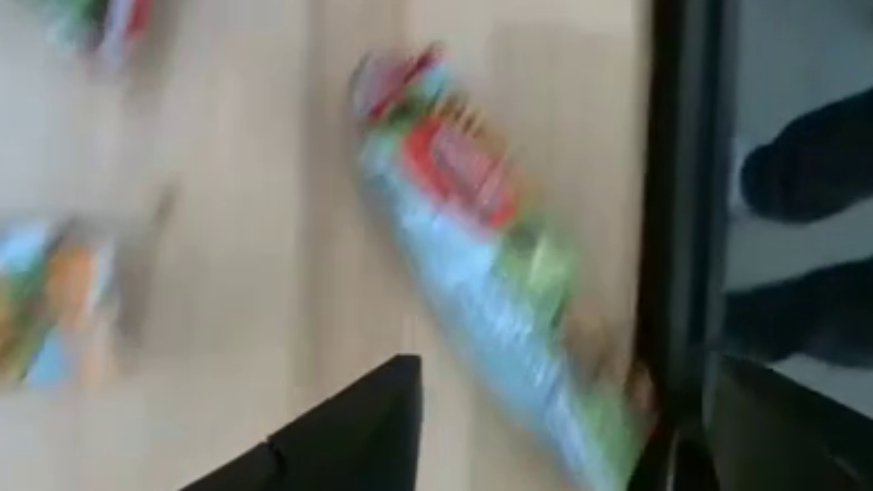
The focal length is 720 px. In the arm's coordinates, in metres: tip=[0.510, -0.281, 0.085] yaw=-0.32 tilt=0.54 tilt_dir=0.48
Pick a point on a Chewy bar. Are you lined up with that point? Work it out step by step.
Chewy bar: pixel (487, 252)
Where the gripper would land: (394, 341)
Error right in the picture ≈ 0.018 m
Error up in the picture ≈ 0.023 m
Picture right, in the arm's axes = (cos(yaw), sin(yaw)) = (cos(-0.32), sin(-0.32)) = (0.949, -0.315)
Picture up, in the arm's axes = (-sin(yaw), cos(yaw)) = (0.315, 0.949)
Move = error right × picture right + error up × picture up = 0.018 × (0.949, -0.315) + 0.023 × (0.315, 0.949) = (0.024, 0.016) m
New position = tip + move = (0.510, -0.281) + (0.024, 0.016) = (0.534, -0.265) m
Length of the move = √(0.024² + 0.016²) = 0.029 m
Lined up (within 0.02 m)? 0.029 ≥ 0.02, so no
